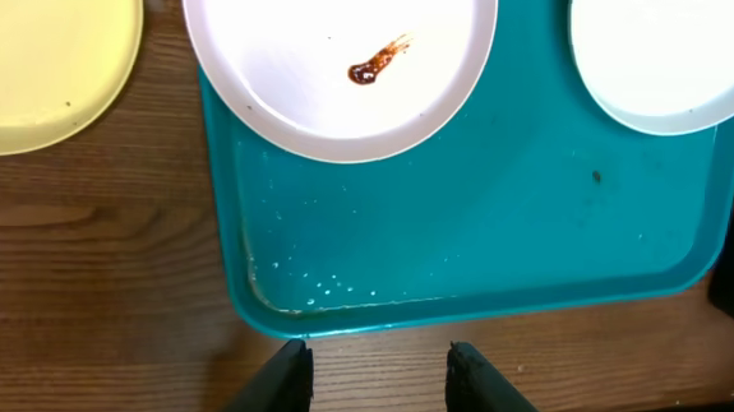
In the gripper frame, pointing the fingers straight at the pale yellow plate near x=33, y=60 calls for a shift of 20.4 centimetres to the left and 4.7 centimetres up.
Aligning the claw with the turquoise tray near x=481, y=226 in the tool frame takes 8.1 centimetres to the right and 8.0 centimetres down.
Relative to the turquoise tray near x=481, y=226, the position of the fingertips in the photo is lower.
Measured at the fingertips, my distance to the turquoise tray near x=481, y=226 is 24.5 centimetres.
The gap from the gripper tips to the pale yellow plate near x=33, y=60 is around 28.0 centimetres.
